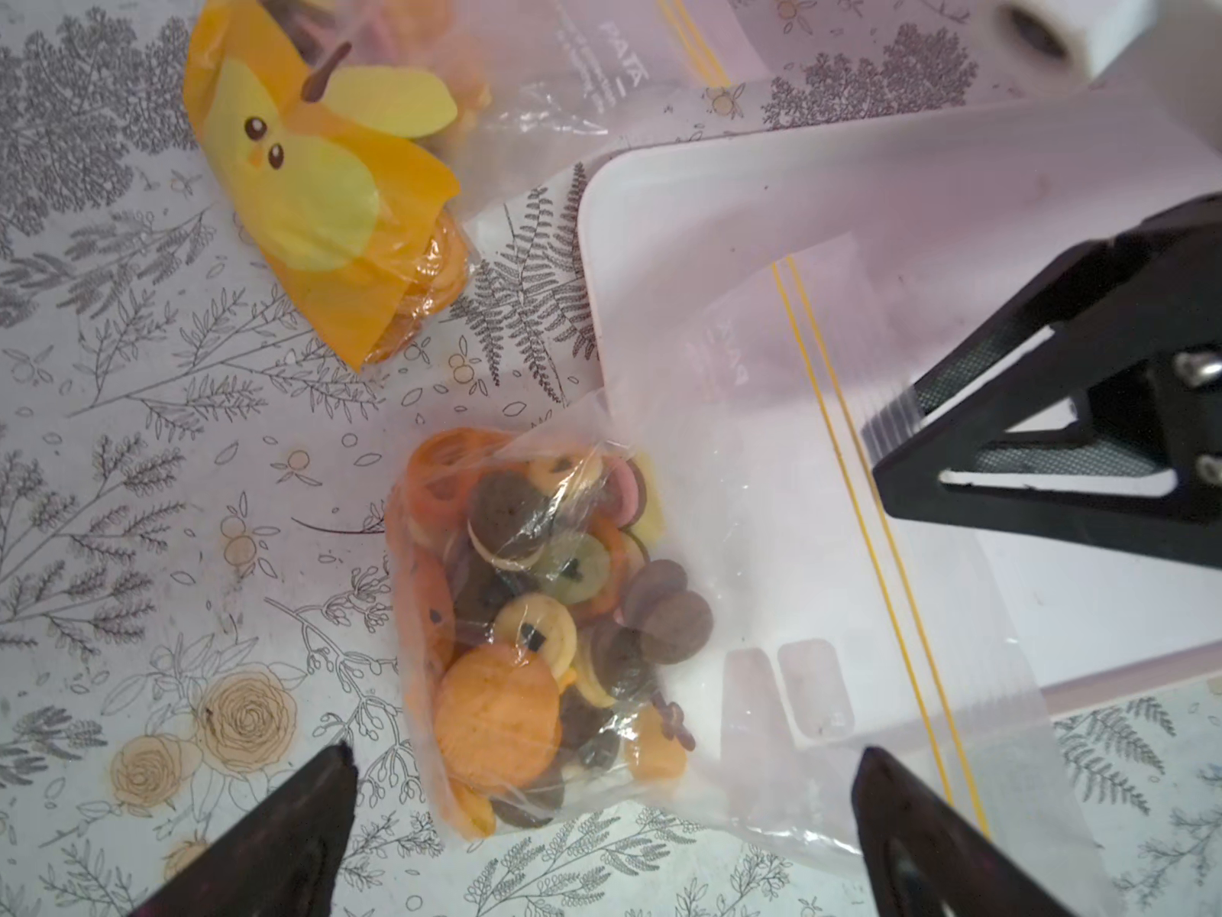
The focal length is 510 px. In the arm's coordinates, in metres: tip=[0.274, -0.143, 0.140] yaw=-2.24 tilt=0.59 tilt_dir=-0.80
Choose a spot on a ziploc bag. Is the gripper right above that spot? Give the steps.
Ziploc bag: at (544, 625)
Going straight down, the gripper lands at: (592, 667)
Gap right in the picture ≈ -0.016 m
Gap up in the picture ≈ 0.013 m
Picture right, in the arm's axes = (cos(yaw), sin(yaw)) = (cos(-2.24), sin(-2.24)) = (-0.620, -0.784)
Picture up, in the arm's axes = (-sin(yaw), cos(yaw)) = (0.784, -0.620)
Move = gap right × picture right + gap up × picture up = -0.016 × (-0.620, -0.784) + 0.013 × (0.784, -0.620) = (0.020, 0.004) m
New position = tip + move = (0.274, -0.143) + (0.020, 0.004) = (0.294, -0.139) m
Length of the move = √(0.020² + 0.004²) = 0.02040 m
Lined up (within 0.02 m)? 0.02040 ≥ 0.02, so no
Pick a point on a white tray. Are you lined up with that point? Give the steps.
White tray: at (697, 212)
Going straight down, the gripper lands at: (592, 667)
Gap right in the picture ≈ 0.052 m
Gap up in the picture ≈ 0.183 m
Picture right, in the arm's axes = (cos(yaw), sin(yaw)) = (cos(-2.24), sin(-2.24)) = (-0.620, -0.784)
Picture up, in the arm's axes = (-sin(yaw), cos(yaw)) = (0.784, -0.620)
Move = gap right × picture right + gap up × picture up = 0.052 × (-0.620, -0.784) + 0.183 × (0.784, -0.620) = (0.111, -0.154) m
New position = tip + move = (0.274, -0.143) + (0.111, -0.154) = (0.385, -0.297) m
Length of the move = √(0.111² + (-0.154)²) = 0.190 m
Lined up (within 0.02 m)? 0.190 ≥ 0.02, so no
